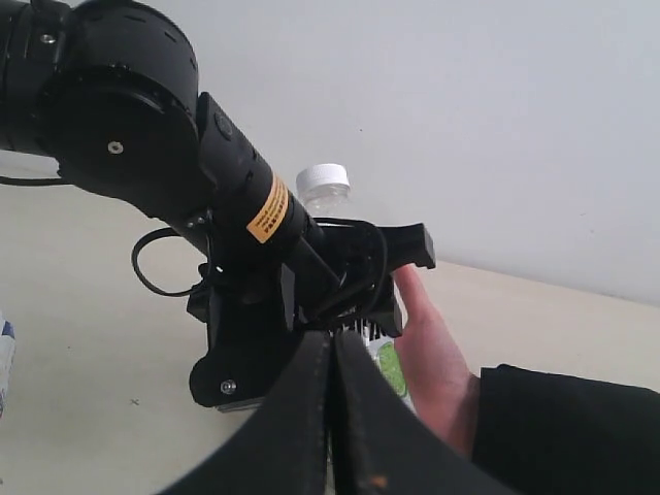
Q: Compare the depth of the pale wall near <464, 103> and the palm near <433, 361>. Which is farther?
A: the pale wall
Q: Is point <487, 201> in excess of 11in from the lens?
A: yes
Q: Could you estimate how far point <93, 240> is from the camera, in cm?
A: ~71.0cm
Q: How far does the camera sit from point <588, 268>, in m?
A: ~0.677m
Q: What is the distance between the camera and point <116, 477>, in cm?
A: ~37.9cm
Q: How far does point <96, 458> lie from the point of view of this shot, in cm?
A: ~39.2cm
